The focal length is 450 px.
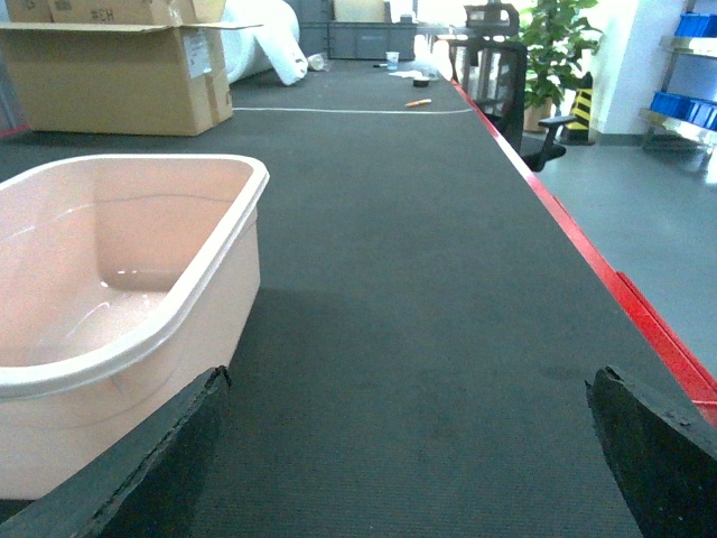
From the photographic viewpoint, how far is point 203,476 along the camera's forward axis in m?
0.088

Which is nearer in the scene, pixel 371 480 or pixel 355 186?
pixel 371 480

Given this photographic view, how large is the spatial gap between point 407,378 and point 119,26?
3.334 ft

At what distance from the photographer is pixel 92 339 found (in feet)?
1.438

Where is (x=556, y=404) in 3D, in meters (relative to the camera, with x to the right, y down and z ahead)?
(0.162, 0.106, 0.382)

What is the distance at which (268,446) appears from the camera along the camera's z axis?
1.126 feet

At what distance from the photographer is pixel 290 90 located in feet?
5.929

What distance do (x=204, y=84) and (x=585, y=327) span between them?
3.602 ft

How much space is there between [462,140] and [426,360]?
0.836 metres

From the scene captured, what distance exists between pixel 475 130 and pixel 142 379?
3.788ft

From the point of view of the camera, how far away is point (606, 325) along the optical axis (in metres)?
0.480

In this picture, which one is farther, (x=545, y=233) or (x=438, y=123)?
(x=438, y=123)

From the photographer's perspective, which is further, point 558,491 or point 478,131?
point 478,131

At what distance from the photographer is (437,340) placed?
0.456m

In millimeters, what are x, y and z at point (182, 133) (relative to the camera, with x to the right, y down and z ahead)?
(-467, -371, 1142)

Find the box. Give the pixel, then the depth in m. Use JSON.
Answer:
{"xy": [113, 304], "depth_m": 0.488}

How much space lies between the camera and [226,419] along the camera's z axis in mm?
365

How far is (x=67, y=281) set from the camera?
1.508 feet
